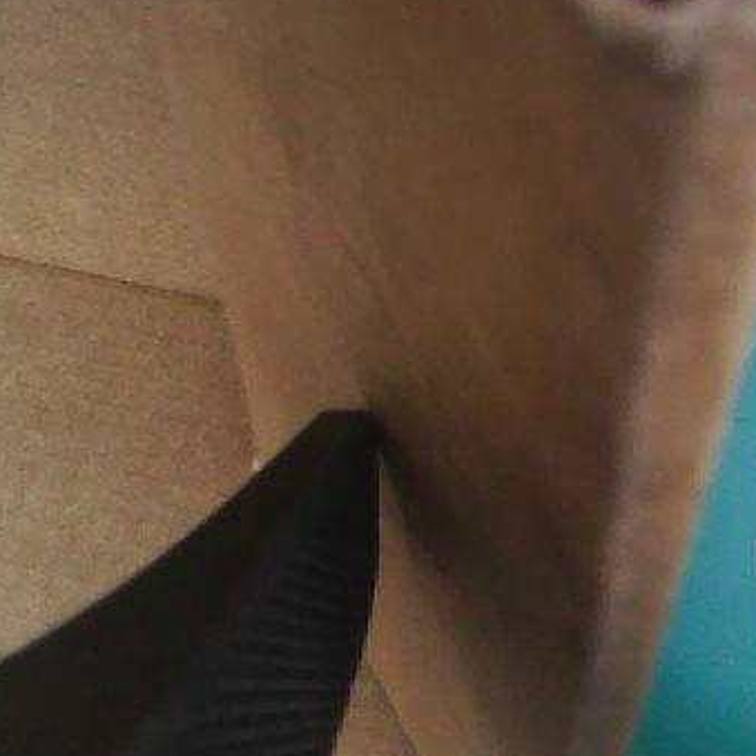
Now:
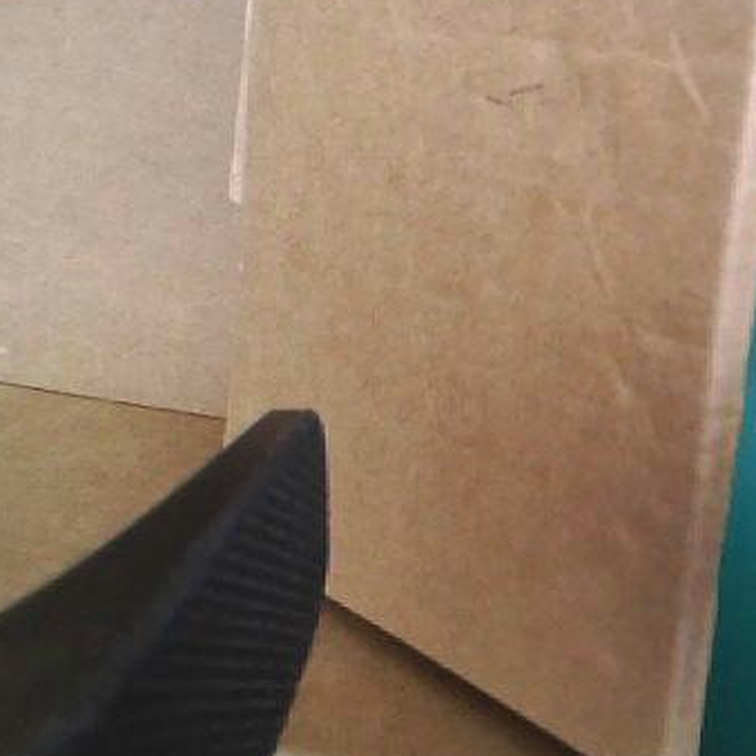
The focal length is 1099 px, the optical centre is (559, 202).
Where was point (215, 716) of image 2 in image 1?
on the gripper
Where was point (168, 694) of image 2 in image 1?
on the gripper
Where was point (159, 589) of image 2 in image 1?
on the gripper
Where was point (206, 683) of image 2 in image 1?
on the gripper
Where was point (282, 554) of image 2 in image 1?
on the gripper
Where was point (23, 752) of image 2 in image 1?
on the gripper
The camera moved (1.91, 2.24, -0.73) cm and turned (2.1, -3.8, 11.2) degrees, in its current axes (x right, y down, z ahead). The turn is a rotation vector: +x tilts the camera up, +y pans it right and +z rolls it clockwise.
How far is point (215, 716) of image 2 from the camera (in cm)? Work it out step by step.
Same point in image 1: it moves with the camera, so can't triangulate
Estimated depth ≈ 8.9 cm
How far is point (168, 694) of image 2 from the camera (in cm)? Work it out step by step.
Same point in image 1: it moves with the camera, so can't triangulate
Estimated depth ≈ 7.8 cm
